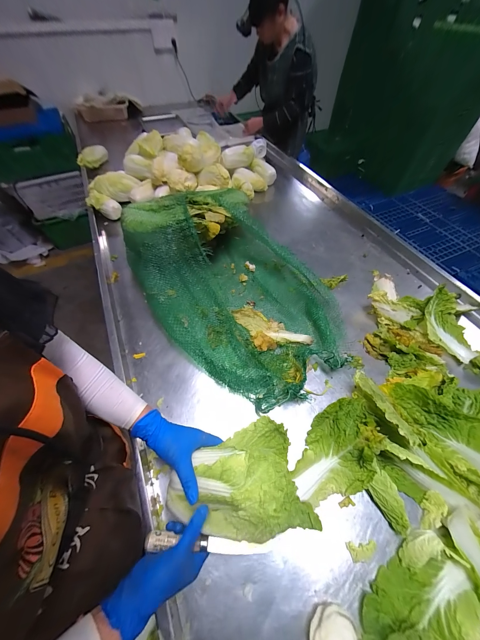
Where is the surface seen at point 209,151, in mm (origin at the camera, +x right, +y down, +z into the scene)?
(-140, -772, 1043)

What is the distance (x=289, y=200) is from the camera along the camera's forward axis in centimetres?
112.7

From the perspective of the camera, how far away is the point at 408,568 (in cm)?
41.9

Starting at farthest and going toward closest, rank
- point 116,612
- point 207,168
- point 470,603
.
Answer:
point 207,168 > point 470,603 > point 116,612

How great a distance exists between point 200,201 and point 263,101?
126.2 cm

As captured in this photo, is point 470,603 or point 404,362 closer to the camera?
point 470,603

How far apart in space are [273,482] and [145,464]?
0.31 meters

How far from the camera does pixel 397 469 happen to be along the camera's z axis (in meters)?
0.50

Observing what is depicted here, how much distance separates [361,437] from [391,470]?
0.10 m

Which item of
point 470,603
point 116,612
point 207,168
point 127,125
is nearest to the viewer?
point 116,612

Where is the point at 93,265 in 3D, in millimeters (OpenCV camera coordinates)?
(-1268, -469, 1973)

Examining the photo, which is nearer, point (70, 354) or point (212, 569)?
point (70, 354)

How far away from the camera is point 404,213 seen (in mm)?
1942

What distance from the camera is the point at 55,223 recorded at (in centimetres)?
190.0

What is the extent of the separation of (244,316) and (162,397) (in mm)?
332

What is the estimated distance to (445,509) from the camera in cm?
44.7

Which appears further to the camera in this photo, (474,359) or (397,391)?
(474,359)

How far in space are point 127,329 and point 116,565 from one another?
1.759ft

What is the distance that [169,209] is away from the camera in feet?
2.32

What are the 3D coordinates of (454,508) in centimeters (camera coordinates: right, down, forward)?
(41.9, 36.8, 44.4)

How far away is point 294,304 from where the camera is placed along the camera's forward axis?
73.3cm

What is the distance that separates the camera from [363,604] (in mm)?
390

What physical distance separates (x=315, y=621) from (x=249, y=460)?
0.29m
